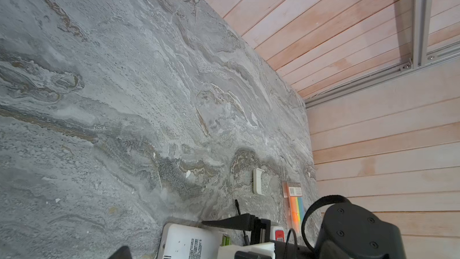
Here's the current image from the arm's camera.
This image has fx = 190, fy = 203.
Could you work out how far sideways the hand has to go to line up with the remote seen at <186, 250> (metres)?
Left: 0.051 m
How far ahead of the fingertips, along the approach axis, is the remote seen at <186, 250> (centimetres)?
11.2 cm
